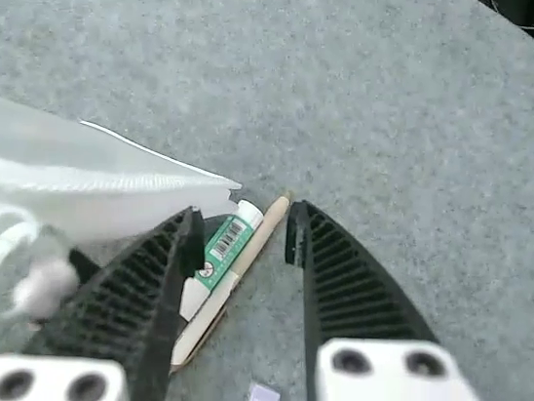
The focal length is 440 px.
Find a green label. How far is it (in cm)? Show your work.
Pixel: (229, 240)
Edges: (200, 280), (243, 220)
Size in pixels = √((243 − 200)² + (280 − 220)²) = 74 px
Physical size ≈ 4.6 cm
Depth = focal length × physical size ÷ size in pixels = 440 × 4.6 ÷ 74 = 27.4 cm
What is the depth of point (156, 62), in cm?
32.4
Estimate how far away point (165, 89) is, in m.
0.318
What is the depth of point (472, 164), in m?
0.337
